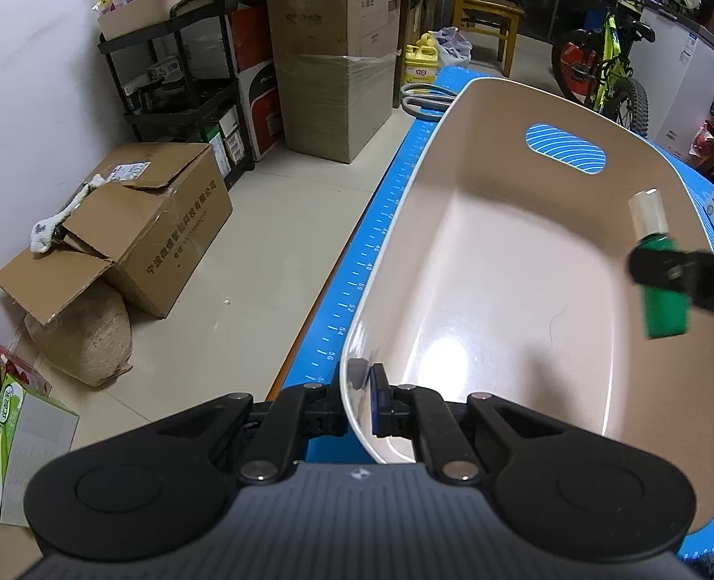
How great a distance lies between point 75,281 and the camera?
0.502 metres

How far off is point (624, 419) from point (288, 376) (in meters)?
0.245

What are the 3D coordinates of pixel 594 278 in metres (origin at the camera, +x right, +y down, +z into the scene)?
(0.219, -0.011, 0.262)

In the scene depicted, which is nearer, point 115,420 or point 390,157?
point 115,420

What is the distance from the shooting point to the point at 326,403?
10.1cm

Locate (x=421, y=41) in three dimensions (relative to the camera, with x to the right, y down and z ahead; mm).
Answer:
(292, -1164, 1276)

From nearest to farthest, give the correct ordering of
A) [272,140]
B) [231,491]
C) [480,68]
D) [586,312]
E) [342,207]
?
1. [231,491]
2. [586,312]
3. [342,207]
4. [272,140]
5. [480,68]

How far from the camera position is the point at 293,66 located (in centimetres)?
81.4

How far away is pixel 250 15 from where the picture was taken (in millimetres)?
671

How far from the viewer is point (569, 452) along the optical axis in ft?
0.187

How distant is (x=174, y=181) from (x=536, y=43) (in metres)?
2.990

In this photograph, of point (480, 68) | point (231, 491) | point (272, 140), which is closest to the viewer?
point (231, 491)

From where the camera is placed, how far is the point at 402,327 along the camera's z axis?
0.733 feet

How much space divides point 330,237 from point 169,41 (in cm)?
79.2

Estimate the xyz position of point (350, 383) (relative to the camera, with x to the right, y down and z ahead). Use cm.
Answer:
(-0.2, 2.9, 10.4)

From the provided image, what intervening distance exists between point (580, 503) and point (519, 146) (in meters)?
0.304

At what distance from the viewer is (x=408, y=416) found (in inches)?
3.70

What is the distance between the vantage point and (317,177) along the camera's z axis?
101.9cm

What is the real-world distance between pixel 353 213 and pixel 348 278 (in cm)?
71.7

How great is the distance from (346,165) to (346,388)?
104.9cm

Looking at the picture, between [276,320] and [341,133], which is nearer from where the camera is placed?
[276,320]

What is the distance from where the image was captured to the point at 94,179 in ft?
2.138

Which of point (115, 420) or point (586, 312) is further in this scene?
point (115, 420)
